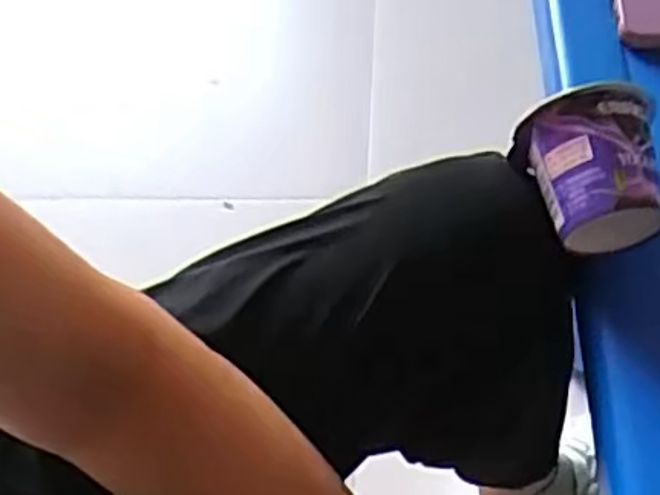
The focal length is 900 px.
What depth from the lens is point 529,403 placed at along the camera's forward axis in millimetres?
500

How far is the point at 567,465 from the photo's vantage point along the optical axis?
2.472 ft

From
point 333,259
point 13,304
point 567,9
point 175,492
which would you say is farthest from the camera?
point 567,9

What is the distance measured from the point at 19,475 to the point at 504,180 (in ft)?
0.92

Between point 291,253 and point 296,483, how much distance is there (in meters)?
0.11

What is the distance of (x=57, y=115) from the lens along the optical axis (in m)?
1.08

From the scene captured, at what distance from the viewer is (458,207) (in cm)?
42.4

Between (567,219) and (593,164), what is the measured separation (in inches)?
1.07

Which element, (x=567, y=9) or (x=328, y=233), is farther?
(x=567, y=9)

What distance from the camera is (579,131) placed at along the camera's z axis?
0.40m

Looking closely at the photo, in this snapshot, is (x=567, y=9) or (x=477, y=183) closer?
(x=477, y=183)

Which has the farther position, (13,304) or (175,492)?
(175,492)

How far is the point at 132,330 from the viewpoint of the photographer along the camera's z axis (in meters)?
0.36

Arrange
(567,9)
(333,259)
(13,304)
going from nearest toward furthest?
(13,304), (333,259), (567,9)

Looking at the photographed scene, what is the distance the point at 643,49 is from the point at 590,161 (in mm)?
146

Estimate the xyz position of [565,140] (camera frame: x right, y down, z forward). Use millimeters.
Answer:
(108, -49, 409)

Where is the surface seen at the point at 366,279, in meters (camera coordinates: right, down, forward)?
(0.017, 0.015, 0.418)

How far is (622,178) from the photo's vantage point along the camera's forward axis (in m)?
0.39

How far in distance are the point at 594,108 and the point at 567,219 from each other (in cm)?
5.3

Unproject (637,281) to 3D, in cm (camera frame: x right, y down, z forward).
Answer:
(14.3, 1.5, 41.7)

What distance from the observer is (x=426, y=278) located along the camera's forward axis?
42.0cm

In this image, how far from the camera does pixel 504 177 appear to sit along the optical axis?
43.5cm
